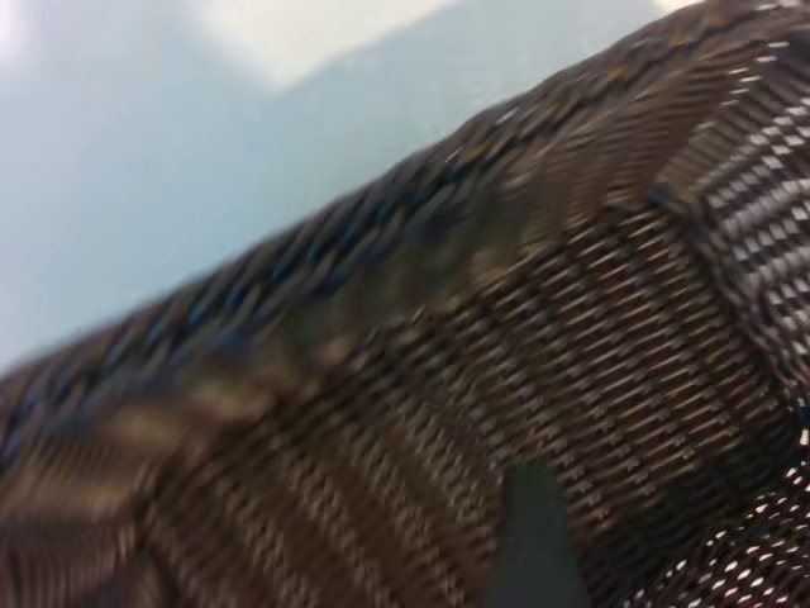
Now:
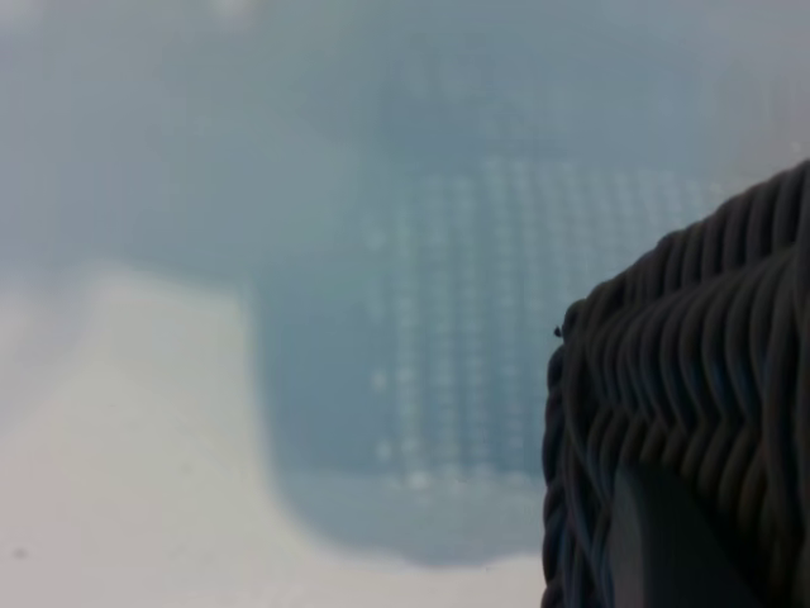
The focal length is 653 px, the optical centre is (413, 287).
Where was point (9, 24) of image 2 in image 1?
out of view
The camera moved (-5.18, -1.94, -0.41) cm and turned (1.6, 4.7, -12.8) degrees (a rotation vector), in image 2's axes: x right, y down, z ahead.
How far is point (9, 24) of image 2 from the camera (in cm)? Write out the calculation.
Match in image 1: out of view, so can't triangulate
Depth ≈ 18.5 cm
